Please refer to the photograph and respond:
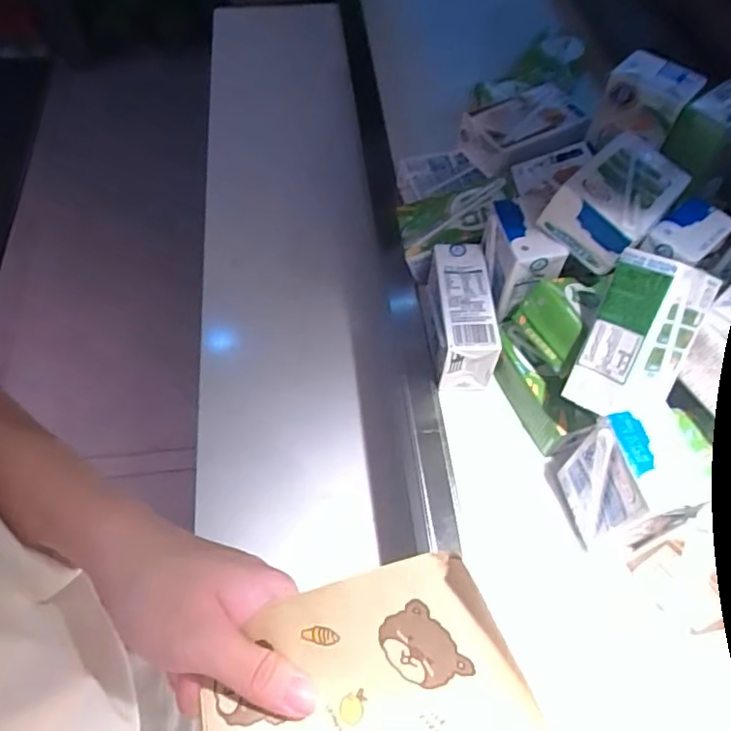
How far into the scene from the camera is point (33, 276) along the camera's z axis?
6.392 feet

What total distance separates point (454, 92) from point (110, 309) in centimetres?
135.2

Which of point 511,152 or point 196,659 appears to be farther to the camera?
point 511,152

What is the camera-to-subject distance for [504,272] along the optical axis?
0.454 m

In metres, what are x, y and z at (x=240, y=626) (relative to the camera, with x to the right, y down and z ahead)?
(-0.055, 0.115, 0.258)

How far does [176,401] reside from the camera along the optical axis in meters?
1.966

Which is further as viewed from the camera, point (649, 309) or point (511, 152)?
point (511, 152)

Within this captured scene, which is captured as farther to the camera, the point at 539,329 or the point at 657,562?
the point at 539,329

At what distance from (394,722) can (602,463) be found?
0.689 feet

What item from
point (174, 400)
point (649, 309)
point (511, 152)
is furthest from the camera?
point (174, 400)

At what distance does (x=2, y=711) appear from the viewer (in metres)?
0.239

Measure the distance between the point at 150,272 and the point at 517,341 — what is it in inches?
68.64

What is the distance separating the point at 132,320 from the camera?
1978 mm

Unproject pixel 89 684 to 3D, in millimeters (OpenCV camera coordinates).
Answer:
(-133, 154, 281)

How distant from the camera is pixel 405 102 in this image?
1245mm

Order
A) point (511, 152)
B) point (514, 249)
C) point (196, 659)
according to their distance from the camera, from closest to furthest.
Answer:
point (196, 659) → point (514, 249) → point (511, 152)

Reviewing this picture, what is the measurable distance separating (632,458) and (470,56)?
0.974 m

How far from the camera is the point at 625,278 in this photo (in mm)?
371

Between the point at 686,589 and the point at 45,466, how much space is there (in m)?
0.381

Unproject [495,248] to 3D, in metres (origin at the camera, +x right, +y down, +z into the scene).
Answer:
(0.104, -0.094, 0.466)

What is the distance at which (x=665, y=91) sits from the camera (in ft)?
1.567

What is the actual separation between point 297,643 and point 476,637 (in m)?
0.079

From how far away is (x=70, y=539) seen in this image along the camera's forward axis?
0.852 ft
